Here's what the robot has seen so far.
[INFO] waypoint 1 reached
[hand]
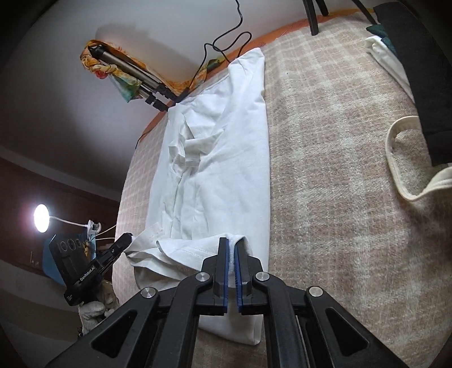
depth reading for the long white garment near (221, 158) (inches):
7.2
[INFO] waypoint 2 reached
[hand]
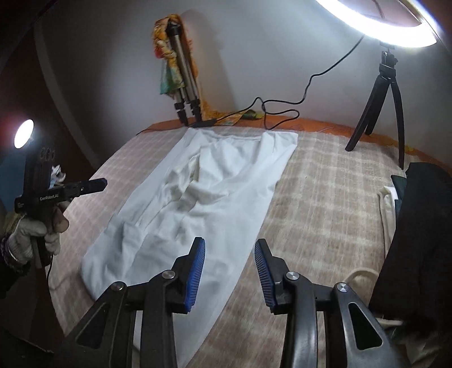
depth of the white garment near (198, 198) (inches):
8.7
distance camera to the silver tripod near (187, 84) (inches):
14.1
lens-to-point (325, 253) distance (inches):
5.8
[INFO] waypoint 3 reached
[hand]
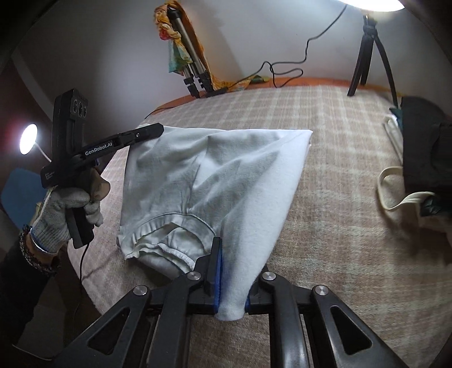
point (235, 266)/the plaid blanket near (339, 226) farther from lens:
plaid blanket near (339, 226)
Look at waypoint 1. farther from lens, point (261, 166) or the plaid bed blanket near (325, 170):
point (261, 166)
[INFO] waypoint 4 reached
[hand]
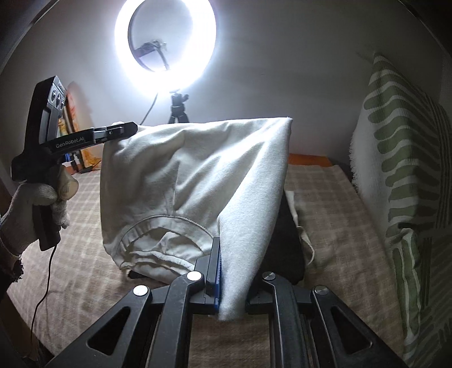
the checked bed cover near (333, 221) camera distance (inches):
14.4
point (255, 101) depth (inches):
16.7
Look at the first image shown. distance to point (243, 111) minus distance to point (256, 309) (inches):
4.6
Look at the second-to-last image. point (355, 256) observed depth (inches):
5.5
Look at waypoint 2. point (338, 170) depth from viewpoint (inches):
8.5
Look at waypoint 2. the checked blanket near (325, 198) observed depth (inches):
7.6
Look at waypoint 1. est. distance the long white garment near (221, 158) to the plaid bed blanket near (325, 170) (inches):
4.3
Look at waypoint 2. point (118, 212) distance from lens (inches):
10.0
